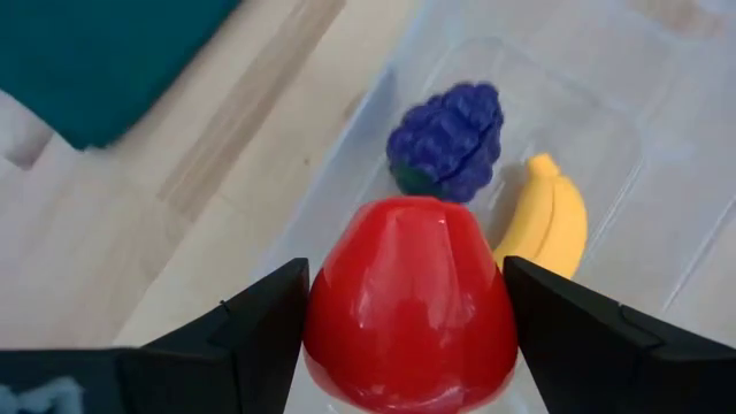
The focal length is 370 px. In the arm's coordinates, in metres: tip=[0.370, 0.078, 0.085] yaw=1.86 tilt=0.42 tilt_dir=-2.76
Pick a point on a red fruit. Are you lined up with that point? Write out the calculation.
Red fruit: pixel (409, 335)
Spot straight below the gripper: (406, 272)
Error right in the image ≈ -0.001 m
Error up in the image ≈ -0.008 m
Image right, in the arm's axes = (cos(yaw), sin(yaw)) = (cos(1.86), sin(1.86)) = (-0.285, 0.958)
Image up, in the arm's axes = (-sin(yaw), cos(yaw)) = (-0.958, -0.285)
Move = error right × image right + error up × image up = -0.001 × (-0.285, 0.958) + (-0.008) × (-0.958, -0.285) = (0.008, 0.001) m
Goal = tip + move = (0.370, 0.078) + (0.008, 0.001) = (0.378, 0.079) m
Length of the move = √(0.008² + 0.001²) = 0.008 m
Lined up (within 0.02 m)? 0.008 < 0.02, so yes
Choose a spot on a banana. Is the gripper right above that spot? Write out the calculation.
Banana: pixel (545, 237)
Spot straight below the gripper: (406, 272)
Error right in the image ≈ 0.065 m
Error up in the image ≈ 0.010 m
Image right, in the arm's axes = (cos(yaw), sin(yaw)) = (cos(1.86), sin(1.86)) = (-0.285, 0.958)
Image up, in the arm's axes = (-sin(yaw), cos(yaw)) = (-0.958, -0.285)
Move = error right × image right + error up × image up = 0.065 × (-0.285, 0.958) + 0.010 × (-0.958, -0.285) = (-0.028, 0.059) m
Goal = tip + move = (0.370, 0.078) + (-0.028, 0.059) = (0.342, 0.137) m
Length of the move = √((-0.028)² + 0.059²) = 0.065 m
Lined up (within 0.02 m)? 0.065 ≥ 0.02, so no
